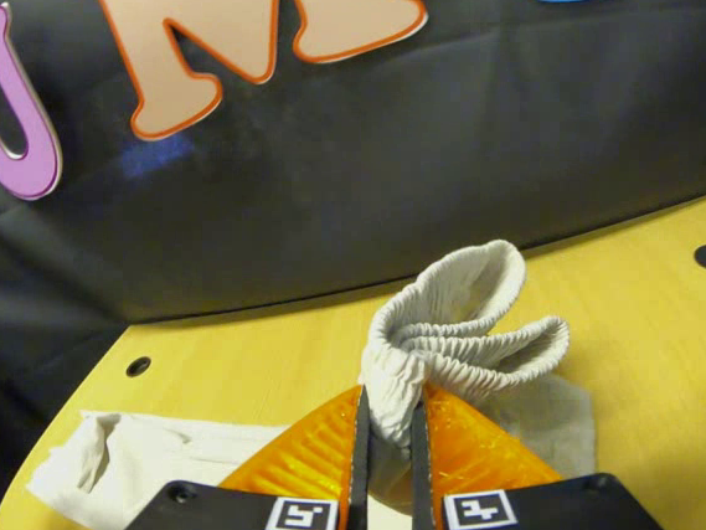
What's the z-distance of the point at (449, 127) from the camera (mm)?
440
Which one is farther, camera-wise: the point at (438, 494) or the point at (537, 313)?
point at (537, 313)
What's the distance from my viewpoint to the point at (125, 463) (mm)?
369
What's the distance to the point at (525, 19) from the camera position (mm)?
350
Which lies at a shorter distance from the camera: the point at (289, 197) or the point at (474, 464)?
point at (474, 464)
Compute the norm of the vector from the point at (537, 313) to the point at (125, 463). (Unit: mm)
528
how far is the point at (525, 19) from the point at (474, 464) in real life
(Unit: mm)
493
